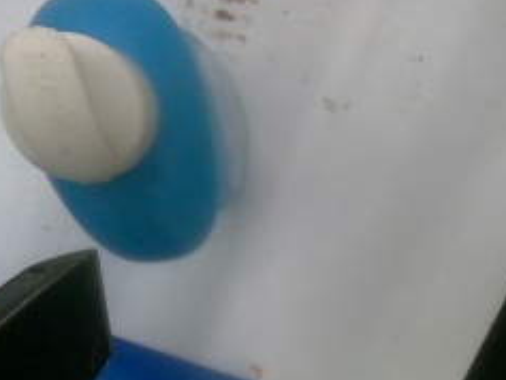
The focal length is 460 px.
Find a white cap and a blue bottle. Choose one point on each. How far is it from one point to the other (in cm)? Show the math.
White cap: at (75, 95), depth ≈ 9.7 cm
Blue bottle: at (114, 107), depth ≈ 10.3 cm
Gap in the image plane ≈ 0.6 cm
Depth gap = 10.3 - 9.7 = 0.6 cm
Straight-line distance = √(gap in the image plane² + depth gap²) = √(0.6² + 0.6²) = 0.8 cm
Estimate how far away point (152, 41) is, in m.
0.123
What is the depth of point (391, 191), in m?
0.300
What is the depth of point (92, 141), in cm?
10.3
